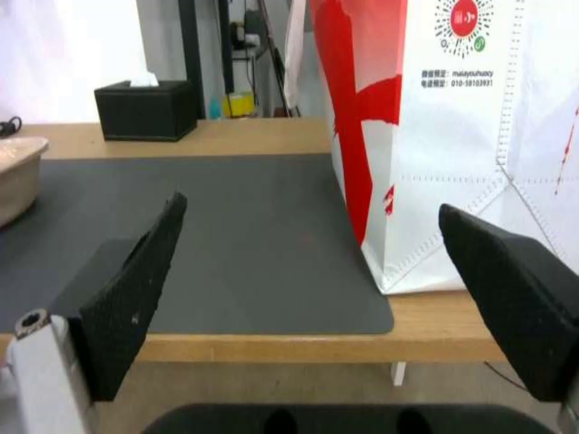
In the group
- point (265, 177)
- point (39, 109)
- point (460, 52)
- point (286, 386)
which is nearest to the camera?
point (460, 52)

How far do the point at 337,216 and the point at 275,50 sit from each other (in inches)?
92.35

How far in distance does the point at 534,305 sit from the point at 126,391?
1.34 metres

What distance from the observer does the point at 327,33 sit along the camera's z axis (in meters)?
0.29

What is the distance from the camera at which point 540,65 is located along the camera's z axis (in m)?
0.22

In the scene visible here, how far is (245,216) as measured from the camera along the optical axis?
426 millimetres

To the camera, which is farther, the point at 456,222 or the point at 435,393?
the point at 435,393

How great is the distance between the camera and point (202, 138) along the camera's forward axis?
28.11 inches

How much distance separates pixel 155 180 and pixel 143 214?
0.354 feet

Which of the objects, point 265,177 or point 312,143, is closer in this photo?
point 265,177

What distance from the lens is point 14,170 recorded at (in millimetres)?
390

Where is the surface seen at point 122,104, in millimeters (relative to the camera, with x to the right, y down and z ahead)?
(-397, -199, 681)

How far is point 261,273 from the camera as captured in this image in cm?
32.8

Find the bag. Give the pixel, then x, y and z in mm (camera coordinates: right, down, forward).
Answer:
[458, 121], at (135, -58, 236)

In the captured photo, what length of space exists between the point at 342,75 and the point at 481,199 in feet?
0.49

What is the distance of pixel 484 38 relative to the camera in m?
0.22

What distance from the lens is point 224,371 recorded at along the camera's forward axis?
117.1 centimetres

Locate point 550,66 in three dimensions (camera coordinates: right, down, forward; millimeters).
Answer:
(197, -87, 221)
